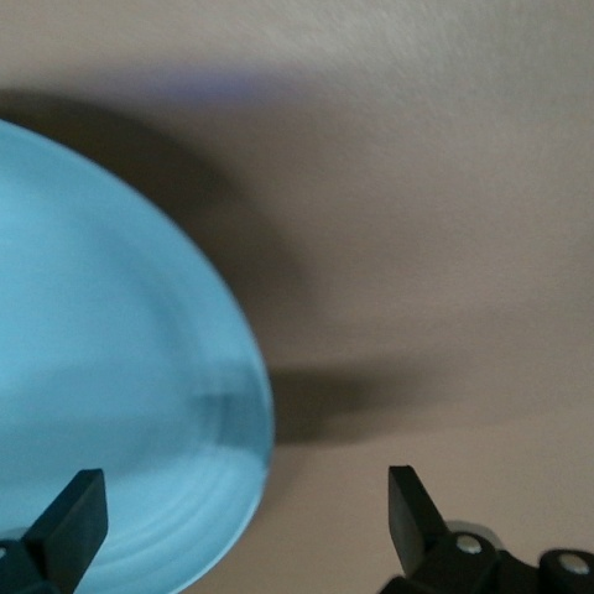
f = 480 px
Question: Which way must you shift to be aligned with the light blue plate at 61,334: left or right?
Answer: left

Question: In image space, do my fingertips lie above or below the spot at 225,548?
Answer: above

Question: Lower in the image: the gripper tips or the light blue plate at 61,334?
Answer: the gripper tips

